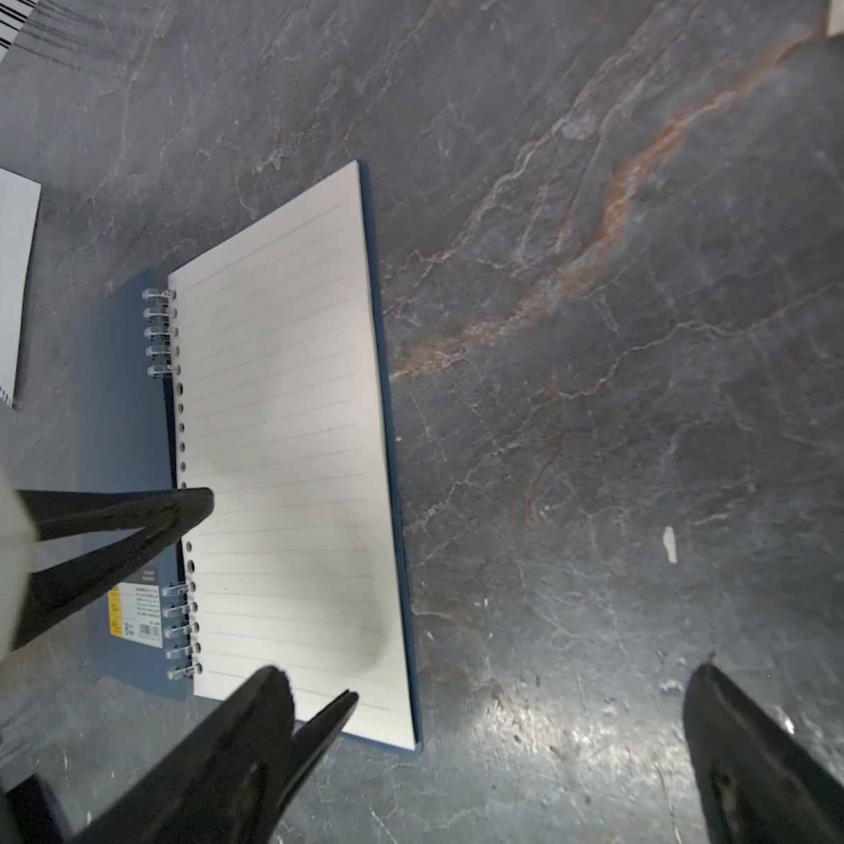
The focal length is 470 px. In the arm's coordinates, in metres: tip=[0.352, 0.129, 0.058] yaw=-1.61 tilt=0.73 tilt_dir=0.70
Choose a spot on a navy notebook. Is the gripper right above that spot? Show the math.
Navy notebook: at (128, 438)
Going straight down, the gripper lands at: (579, 614)
Offset right in the image ≈ -0.288 m
Offset up in the image ≈ 0.047 m
Image right, in the arm's axes = (cos(yaw), sin(yaw)) = (cos(-1.61), sin(-1.61)) = (-0.039, -0.999)
Image up, in the arm's axes = (-sin(yaw), cos(yaw)) = (0.999, -0.039)
Move = offset right × image right + offset up × image up = -0.288 × (-0.039, -0.999) + 0.047 × (0.999, -0.039) = (0.058, 0.286) m
New position = tip + move = (0.352, 0.129) + (0.058, 0.286) = (0.410, 0.415) m
Length of the move = √(0.058² + 0.286²) = 0.292 m
Lined up (within 0.02 m)? 0.292 ≥ 0.02, so no
